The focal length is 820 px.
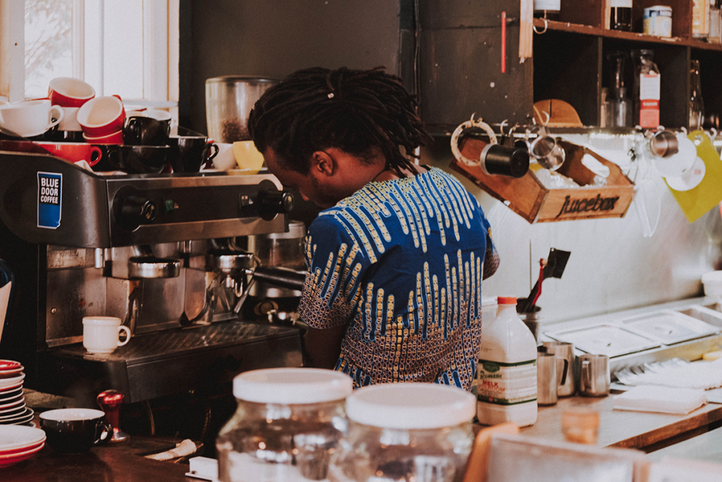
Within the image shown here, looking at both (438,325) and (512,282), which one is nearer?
(438,325)

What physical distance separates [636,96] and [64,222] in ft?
7.11

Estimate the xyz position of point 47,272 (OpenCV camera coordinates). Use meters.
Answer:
(-0.74, 0.07, 1.94)

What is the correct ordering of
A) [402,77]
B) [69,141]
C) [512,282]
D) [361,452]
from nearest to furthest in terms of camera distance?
[361,452] → [69,141] → [402,77] → [512,282]

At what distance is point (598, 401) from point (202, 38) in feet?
6.04

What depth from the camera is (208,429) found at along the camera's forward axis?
2.24 metres

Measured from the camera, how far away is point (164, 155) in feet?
6.54

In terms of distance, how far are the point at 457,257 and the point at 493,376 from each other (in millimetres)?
580

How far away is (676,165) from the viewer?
3234 millimetres

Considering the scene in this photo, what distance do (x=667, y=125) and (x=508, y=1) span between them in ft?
3.47

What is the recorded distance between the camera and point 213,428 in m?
2.26

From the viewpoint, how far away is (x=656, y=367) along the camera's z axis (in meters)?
2.98

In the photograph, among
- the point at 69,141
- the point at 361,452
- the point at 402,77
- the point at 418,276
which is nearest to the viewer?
the point at 361,452

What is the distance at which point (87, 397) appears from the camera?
6.23 feet

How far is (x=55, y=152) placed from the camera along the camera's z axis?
1.93 metres

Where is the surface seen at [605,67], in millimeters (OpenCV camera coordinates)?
(949, -674, 3197)

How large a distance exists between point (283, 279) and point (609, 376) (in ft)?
3.81

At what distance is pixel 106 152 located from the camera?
195 centimetres

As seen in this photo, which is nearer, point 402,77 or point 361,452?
point 361,452

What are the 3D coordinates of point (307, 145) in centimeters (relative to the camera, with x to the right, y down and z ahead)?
(-11, -20, 169)

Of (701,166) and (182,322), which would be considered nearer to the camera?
(182,322)

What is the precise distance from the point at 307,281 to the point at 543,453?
978mm

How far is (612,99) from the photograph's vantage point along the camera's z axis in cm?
314
